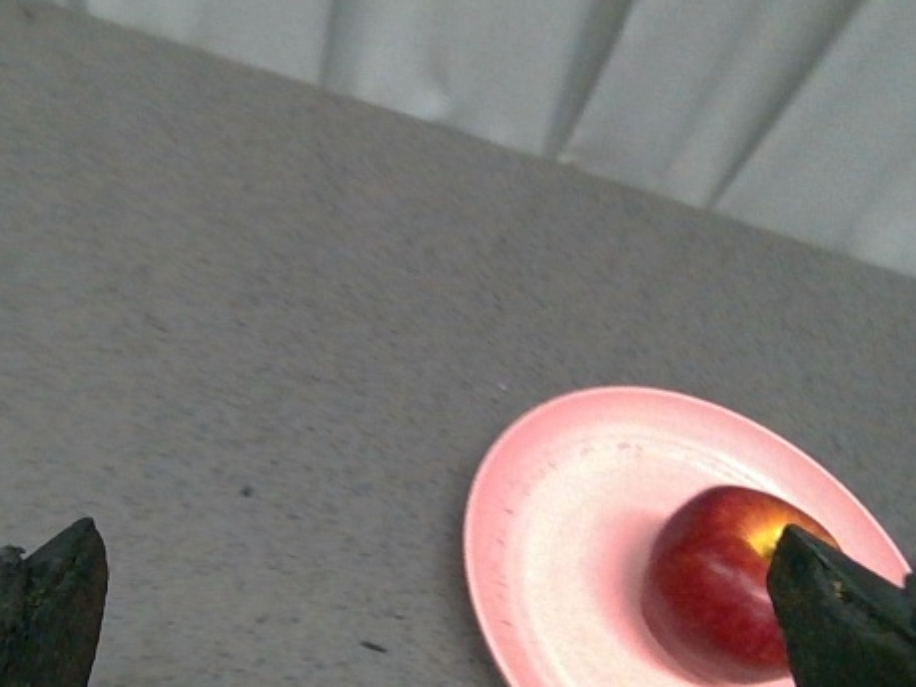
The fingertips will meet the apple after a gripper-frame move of 12.9 centimeters right, 15.6 centimeters down and 15.5 centimeters forward.
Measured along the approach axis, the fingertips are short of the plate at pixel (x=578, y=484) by 25.4 centimeters.
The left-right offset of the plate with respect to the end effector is 10.4 centimeters right.
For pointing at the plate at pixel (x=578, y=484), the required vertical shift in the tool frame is down.
